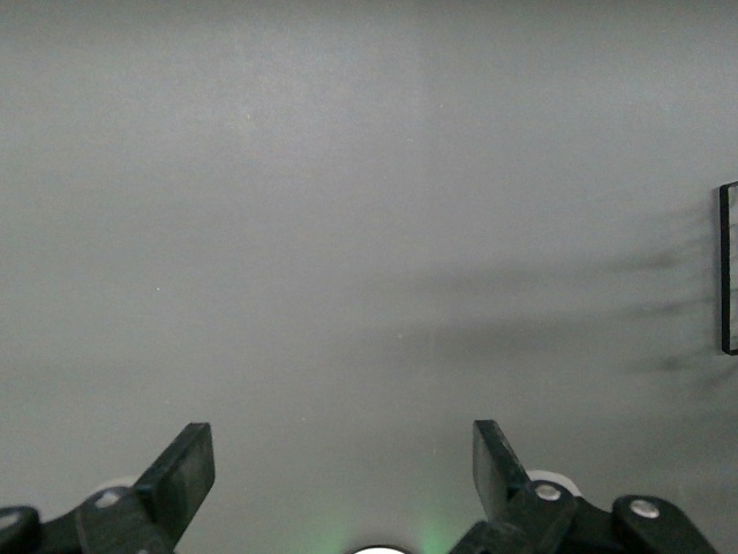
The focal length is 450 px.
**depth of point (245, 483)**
Approximately 65.8 cm

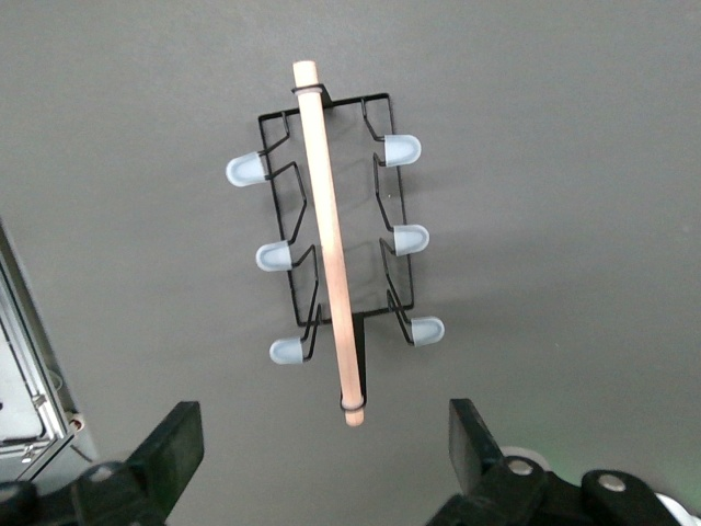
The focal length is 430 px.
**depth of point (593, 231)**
Approximately 45.5 cm

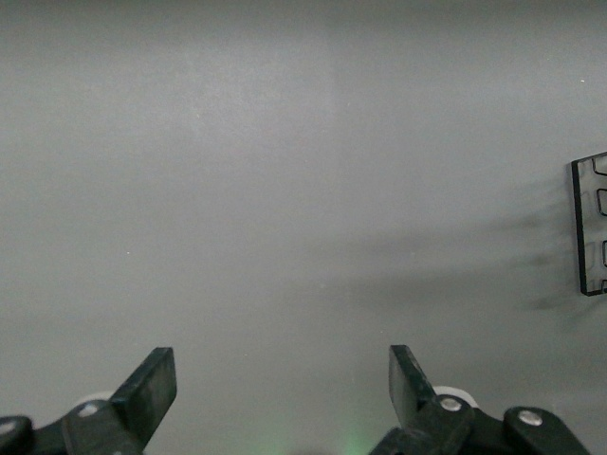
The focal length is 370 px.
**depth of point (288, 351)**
Approximately 63.9 cm

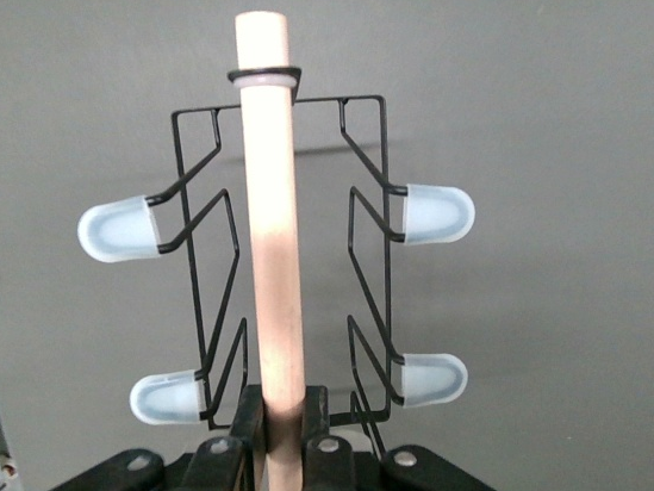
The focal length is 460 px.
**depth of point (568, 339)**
Approximately 44.5 cm

